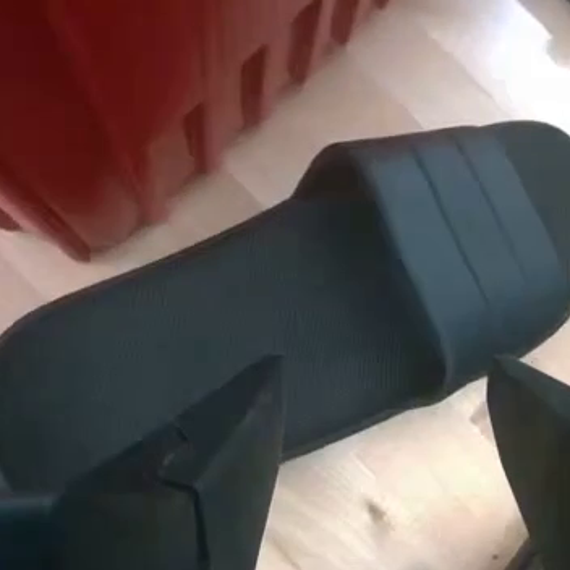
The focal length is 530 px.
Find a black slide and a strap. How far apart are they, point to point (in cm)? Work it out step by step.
Black slide: pixel (412, 272), depth ≈ 19.1 cm
Strap: pixel (467, 232), depth ≈ 20.4 cm
Offset in the image plane ≈ 2.8 cm
Depth offset = 20.4 − 19.1 = 1.3 cm
Distance = √(offset in the image plane² + depth offset²) = √(2.8² + 1.3²) = 3.1 cm
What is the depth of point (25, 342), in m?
0.180
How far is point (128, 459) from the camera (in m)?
0.062
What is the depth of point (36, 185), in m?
0.144
